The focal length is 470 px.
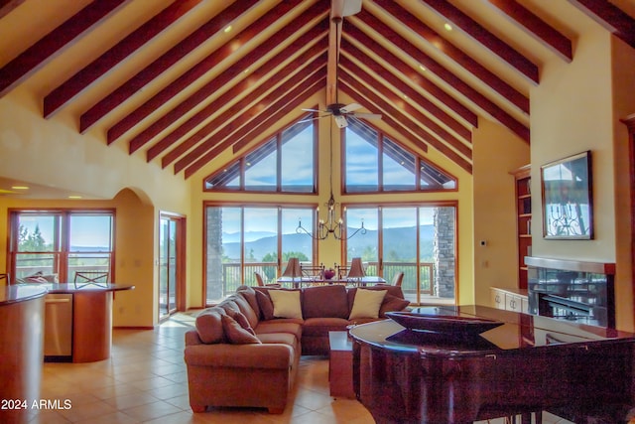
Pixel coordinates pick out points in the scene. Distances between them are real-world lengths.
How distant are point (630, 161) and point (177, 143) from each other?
6.68 m

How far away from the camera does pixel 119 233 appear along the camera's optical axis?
27.5 feet

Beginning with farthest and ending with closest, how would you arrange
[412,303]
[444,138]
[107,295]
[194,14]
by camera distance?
1. [412,303]
2. [444,138]
3. [107,295]
4. [194,14]

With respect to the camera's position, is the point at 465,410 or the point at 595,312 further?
the point at 595,312

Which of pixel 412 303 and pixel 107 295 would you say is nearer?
pixel 107 295

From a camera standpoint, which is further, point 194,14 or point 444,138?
point 444,138

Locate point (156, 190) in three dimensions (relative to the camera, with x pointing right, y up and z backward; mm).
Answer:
(-2857, 387, -8320)

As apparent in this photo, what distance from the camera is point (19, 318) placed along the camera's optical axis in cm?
385

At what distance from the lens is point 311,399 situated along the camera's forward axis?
4613mm

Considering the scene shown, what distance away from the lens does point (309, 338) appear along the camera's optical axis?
6.21 meters

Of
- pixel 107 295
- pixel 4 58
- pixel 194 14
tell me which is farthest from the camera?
pixel 107 295

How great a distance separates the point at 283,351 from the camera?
13.9ft

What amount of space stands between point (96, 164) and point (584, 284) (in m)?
5.91

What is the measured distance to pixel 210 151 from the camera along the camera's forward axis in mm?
9641

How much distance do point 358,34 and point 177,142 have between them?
138 inches

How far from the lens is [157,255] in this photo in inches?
333

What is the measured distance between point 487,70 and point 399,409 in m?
5.14

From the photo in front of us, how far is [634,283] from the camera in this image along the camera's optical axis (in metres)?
4.27

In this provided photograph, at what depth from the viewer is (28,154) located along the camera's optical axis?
15.3 ft

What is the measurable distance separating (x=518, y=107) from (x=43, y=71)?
571 centimetres

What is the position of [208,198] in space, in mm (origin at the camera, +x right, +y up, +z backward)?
(-2471, 316, -10680)

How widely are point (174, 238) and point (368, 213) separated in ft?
14.5

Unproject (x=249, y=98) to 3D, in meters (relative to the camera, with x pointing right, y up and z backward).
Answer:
(-1.20, 2.00, -8.30)
